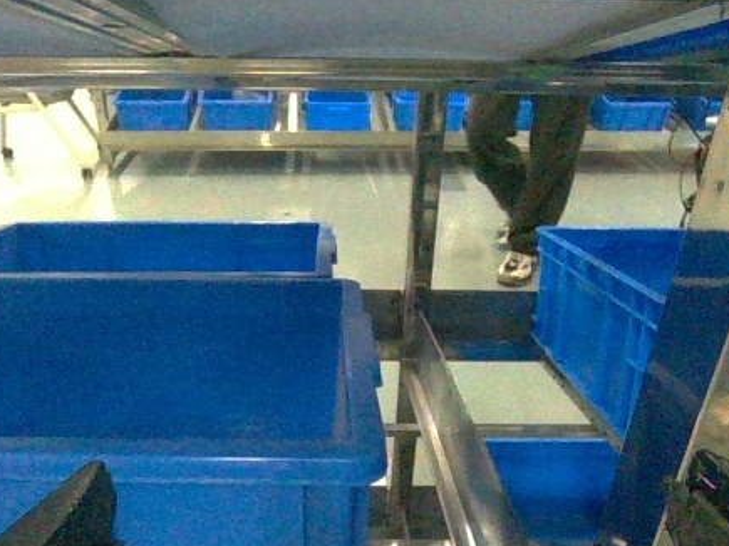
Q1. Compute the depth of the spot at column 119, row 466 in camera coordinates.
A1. It's roughly 30.5 cm from the lens.

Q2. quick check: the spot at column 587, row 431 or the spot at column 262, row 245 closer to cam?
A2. The spot at column 587, row 431 is in front.

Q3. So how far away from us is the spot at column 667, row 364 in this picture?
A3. The depth is 22.1 cm.

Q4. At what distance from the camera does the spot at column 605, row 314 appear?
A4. Looks like 76.2 cm.

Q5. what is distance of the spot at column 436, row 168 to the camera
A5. The depth is 92.9 cm.

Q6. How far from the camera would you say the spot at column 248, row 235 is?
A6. Somewhere near 98.3 cm.

